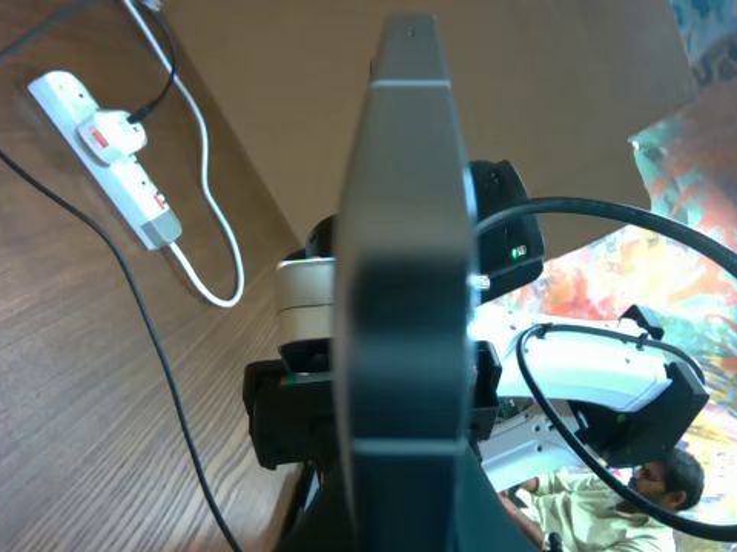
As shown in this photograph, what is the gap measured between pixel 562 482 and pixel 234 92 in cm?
179.3

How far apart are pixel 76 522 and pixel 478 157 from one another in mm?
795

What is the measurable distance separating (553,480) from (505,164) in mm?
1970

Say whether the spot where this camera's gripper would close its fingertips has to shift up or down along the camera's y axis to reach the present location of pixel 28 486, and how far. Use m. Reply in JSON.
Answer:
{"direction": "down", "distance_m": 0.110}

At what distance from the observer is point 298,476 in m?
0.65

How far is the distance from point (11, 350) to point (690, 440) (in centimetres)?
324.7

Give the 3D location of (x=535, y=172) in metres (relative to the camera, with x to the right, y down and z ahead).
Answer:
(0.314, -0.195, 0.915)

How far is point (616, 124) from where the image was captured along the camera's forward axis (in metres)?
0.87

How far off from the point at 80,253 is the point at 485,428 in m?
0.43

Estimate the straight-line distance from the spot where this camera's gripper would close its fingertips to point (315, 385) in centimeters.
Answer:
10.0

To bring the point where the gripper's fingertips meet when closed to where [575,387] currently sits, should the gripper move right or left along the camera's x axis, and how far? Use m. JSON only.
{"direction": "right", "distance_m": 0.143}

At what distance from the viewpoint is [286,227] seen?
3.223ft

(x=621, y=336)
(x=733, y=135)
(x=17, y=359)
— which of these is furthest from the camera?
(x=733, y=135)

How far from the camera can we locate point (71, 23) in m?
0.64

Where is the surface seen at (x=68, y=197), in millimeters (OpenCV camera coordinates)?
(-292, -77, 504)

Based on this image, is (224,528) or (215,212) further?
(215,212)

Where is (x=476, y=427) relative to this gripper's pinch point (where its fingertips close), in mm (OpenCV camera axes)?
(42, 33, 121)

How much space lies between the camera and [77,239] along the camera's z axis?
0.49 metres

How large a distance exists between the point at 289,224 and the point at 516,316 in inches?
28.66

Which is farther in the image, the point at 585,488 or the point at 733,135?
the point at 733,135

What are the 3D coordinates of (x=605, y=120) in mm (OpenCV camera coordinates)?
(430, -283, 870)

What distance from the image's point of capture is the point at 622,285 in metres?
2.46

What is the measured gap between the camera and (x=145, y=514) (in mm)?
423

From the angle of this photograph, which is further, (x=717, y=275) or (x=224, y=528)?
(x=717, y=275)

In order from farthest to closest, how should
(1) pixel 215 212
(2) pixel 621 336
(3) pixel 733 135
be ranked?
1. (3) pixel 733 135
2. (1) pixel 215 212
3. (2) pixel 621 336

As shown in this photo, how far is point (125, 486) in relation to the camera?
41.8 centimetres

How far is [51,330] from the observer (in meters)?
0.42
